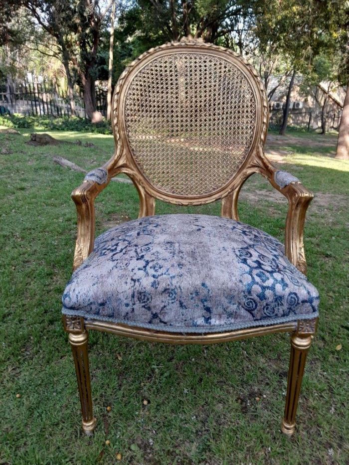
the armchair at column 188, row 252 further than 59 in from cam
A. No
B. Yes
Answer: A.
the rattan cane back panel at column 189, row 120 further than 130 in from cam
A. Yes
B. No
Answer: B.
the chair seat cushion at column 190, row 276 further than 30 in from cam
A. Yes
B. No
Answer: A.
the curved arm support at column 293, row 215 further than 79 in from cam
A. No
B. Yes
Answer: A.
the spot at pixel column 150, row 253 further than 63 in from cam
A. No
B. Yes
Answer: A.
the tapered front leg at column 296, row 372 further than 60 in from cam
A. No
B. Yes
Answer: A.
